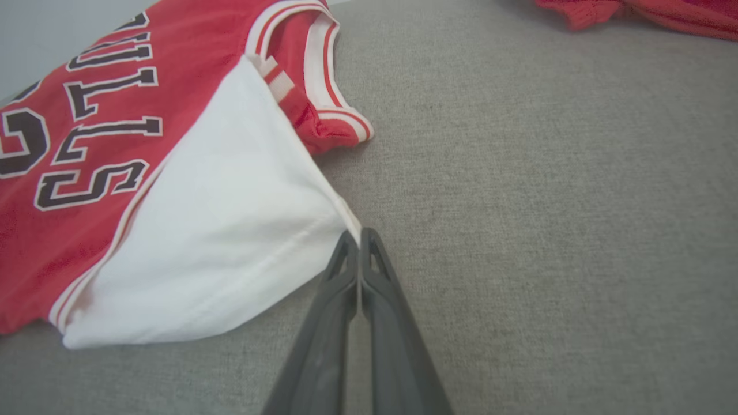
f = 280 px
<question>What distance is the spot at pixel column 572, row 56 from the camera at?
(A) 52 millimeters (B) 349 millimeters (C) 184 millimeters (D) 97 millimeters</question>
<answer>(C)</answer>
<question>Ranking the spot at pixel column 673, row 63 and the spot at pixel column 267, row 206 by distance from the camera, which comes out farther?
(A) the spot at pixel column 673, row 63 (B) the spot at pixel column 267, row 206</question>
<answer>(A)</answer>
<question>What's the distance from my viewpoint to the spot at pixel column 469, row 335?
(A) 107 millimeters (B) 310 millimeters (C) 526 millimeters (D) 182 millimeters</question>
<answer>(A)</answer>
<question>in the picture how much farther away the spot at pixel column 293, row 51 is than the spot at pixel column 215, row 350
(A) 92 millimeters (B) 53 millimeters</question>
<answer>(A)</answer>
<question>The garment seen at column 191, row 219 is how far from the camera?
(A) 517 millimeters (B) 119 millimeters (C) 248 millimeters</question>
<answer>(B)</answer>
